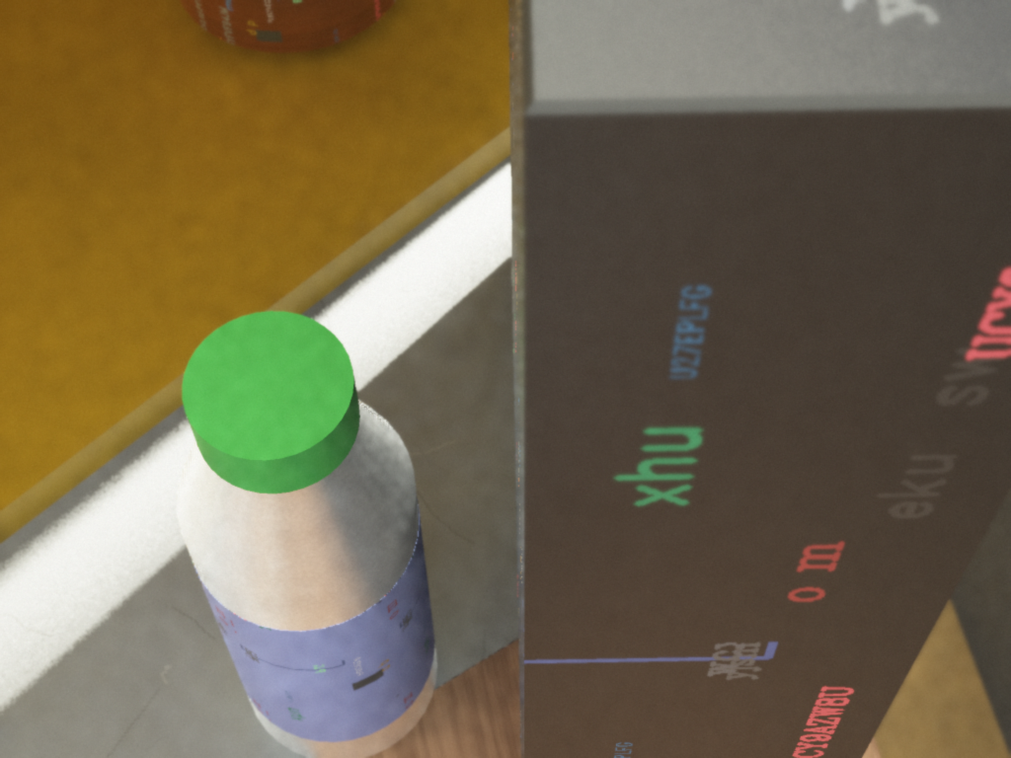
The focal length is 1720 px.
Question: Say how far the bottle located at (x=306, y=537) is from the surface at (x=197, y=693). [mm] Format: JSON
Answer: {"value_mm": 120}

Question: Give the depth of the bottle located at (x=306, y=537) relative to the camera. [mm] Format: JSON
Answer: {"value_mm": 315}

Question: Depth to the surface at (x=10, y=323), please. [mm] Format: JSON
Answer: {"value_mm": 457}

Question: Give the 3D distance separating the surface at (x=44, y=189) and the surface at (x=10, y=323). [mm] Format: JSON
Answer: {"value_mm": 44}

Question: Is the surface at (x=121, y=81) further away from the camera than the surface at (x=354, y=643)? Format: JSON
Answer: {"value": true}

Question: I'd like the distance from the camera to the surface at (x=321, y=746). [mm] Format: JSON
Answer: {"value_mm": 401}

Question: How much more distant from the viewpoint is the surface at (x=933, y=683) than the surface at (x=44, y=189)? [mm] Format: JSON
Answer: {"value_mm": 919}

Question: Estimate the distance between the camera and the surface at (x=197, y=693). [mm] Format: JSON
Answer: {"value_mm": 419}

